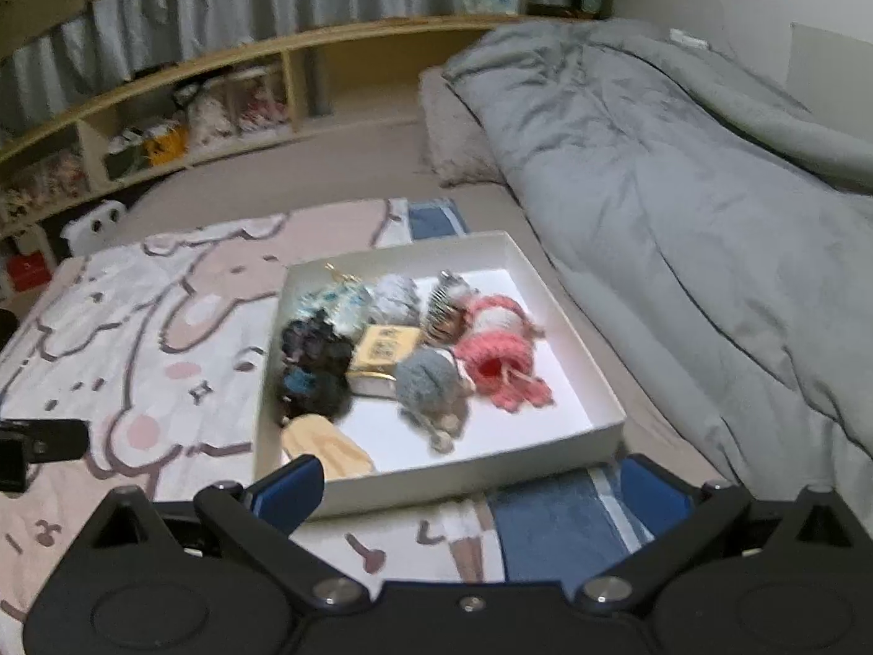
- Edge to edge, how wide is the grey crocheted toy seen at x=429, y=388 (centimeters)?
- 5.1 centimeters
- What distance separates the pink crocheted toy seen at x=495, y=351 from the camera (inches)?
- 14.7 inches
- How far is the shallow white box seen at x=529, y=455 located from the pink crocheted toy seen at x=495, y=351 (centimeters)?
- 9.6 centimeters
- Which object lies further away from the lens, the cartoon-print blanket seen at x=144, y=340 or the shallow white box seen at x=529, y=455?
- the cartoon-print blanket
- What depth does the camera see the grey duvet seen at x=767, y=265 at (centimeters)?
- 32.8 centimeters
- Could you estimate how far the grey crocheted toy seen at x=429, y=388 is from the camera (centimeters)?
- 34.7 centimeters
